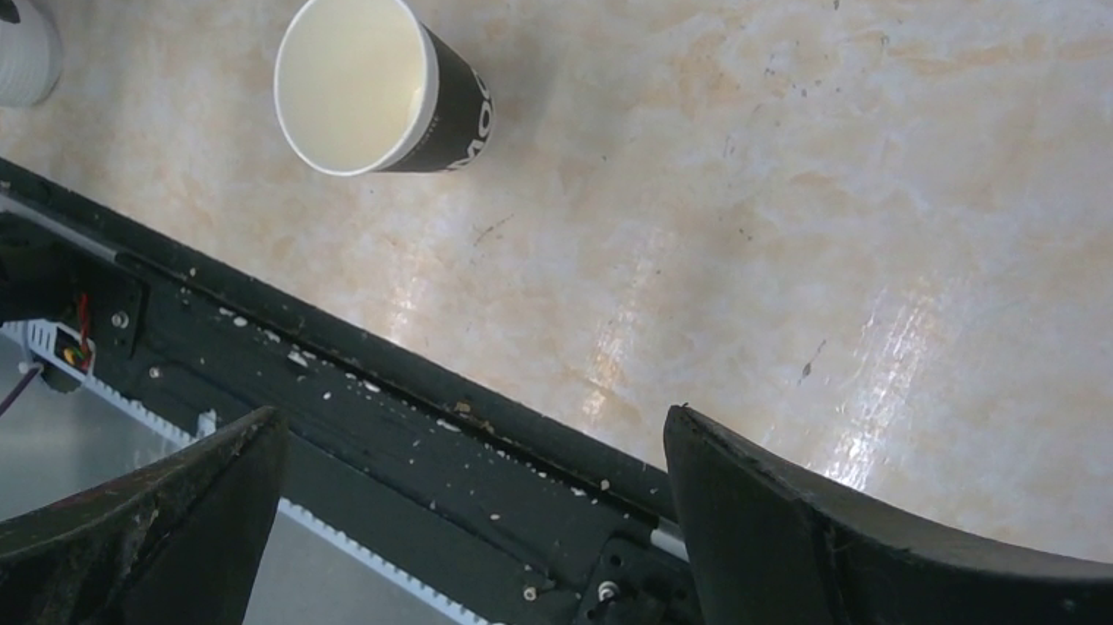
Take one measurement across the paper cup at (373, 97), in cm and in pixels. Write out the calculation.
Physical size ≈ 8.6 cm
Endpoints: (309, 163), (434, 36)
Apparent size = √((434 - 309)² + (163 - 36)²) = 178 px
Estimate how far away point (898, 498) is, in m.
0.320
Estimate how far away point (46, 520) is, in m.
0.082
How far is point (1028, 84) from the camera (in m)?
0.280
